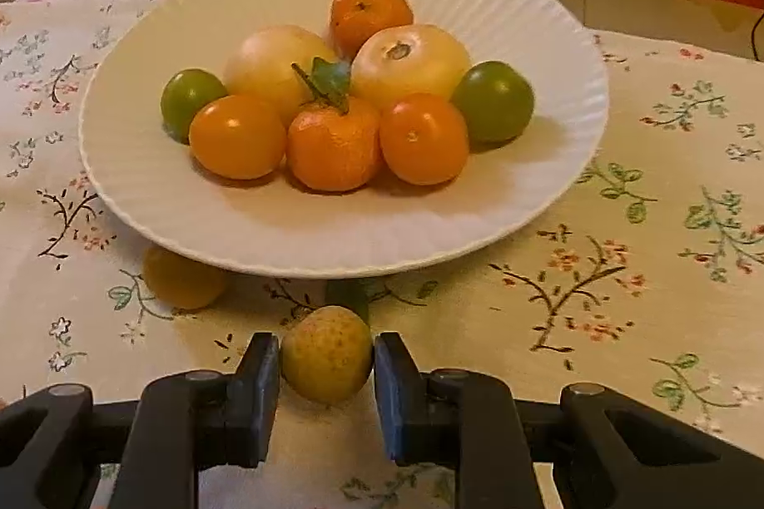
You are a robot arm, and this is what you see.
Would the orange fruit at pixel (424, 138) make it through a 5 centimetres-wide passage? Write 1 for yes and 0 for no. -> 1
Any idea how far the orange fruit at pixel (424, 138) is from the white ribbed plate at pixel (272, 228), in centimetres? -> The distance is about 5.8 centimetres.
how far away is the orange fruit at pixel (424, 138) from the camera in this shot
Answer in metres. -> Around 0.202 metres.
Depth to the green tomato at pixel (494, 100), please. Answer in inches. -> The depth is 8.3 inches.
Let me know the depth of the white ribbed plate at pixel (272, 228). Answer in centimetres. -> Looks like 20.3 centimetres.
